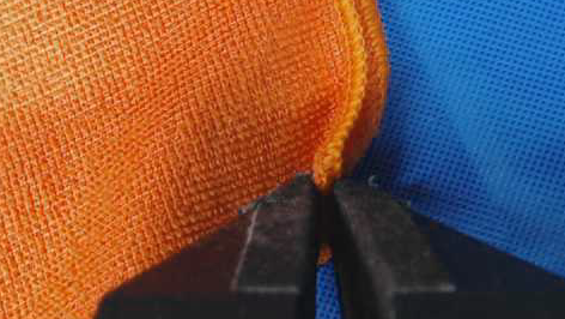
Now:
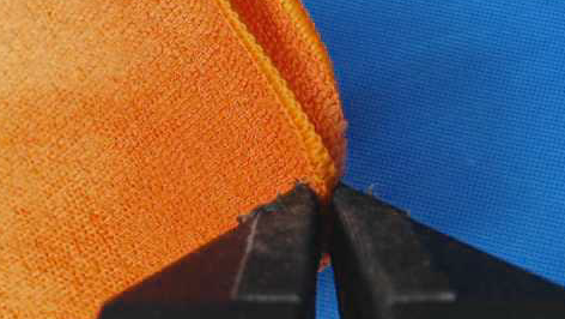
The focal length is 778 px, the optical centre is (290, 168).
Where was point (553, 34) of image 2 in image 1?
out of view
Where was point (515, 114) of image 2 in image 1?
out of view
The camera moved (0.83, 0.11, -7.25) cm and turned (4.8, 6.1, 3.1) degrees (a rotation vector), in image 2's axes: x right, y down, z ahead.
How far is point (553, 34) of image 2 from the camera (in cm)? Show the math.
Same point in image 1: out of view, so can't triangulate
Depth by eye ≈ 26.2 cm
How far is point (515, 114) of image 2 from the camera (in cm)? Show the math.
Same point in image 1: out of view, so can't triangulate
Depth by eye ≈ 25.5 cm
